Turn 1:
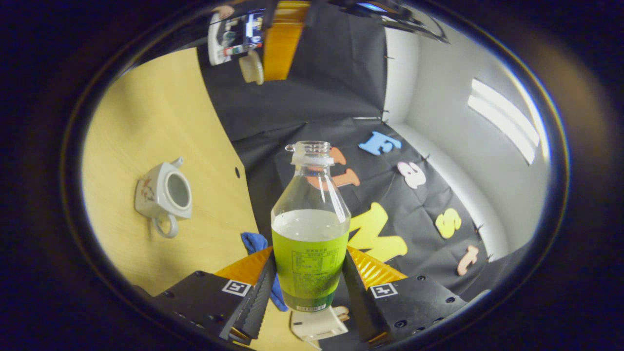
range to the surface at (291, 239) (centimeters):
9.8
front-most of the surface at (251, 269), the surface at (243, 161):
surface at (251, 269)
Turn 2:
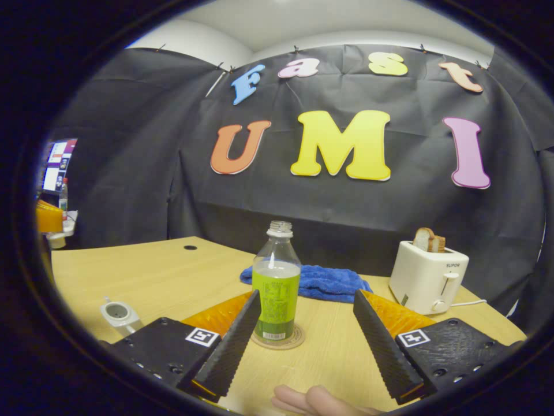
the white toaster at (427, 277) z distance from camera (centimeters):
24.1
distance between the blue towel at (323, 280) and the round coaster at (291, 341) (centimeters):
22.2
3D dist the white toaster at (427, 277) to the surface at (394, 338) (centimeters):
29.7
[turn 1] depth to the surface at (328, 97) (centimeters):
113.5
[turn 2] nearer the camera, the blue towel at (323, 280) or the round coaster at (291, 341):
round coaster
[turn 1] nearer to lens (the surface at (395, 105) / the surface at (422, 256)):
surface at (422, 256)
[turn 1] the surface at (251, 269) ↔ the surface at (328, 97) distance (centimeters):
135.3
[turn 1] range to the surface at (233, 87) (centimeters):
74.8
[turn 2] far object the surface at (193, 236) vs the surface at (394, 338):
surface at (193, 236)
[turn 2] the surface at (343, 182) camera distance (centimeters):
57.3
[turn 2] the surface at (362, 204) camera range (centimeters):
53.2
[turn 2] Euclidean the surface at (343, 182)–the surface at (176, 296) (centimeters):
59.6
